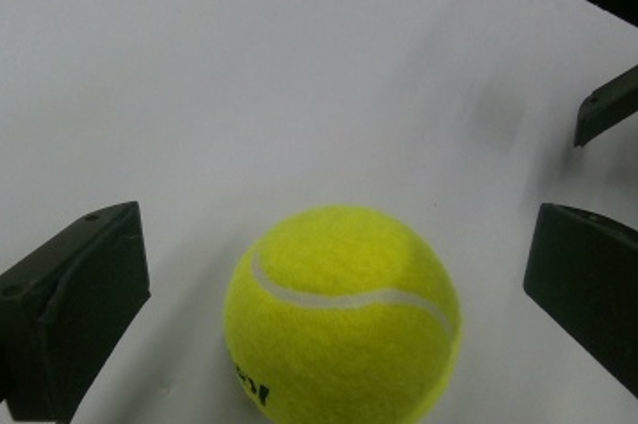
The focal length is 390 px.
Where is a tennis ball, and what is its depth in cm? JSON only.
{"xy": [343, 305], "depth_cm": 8.3}
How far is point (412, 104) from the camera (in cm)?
21.3
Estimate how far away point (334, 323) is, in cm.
8.2
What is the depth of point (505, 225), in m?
0.190
